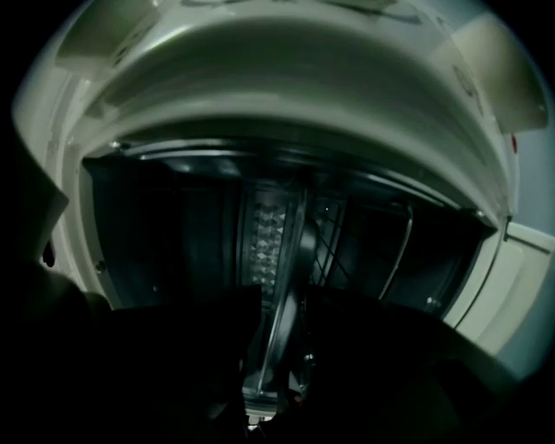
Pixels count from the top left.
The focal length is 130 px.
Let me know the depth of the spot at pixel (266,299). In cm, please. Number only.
29.0

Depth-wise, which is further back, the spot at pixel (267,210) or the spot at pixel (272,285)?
spot at pixel (272,285)

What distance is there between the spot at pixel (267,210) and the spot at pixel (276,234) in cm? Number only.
5.2

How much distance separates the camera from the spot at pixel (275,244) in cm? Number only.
26.9

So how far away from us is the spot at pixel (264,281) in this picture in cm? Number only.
29.0

